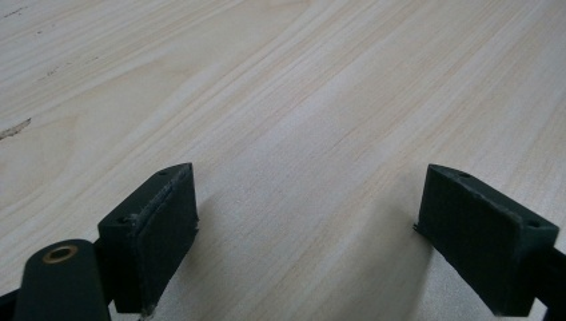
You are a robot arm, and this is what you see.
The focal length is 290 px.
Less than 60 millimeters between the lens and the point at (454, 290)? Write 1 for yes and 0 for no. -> 0
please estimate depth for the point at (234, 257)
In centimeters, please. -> 10 centimeters
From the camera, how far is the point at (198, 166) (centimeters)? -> 11 centimeters
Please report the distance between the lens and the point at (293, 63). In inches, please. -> 6 inches
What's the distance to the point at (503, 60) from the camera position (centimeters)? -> 14 centimeters
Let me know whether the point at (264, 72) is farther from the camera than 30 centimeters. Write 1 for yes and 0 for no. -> 0
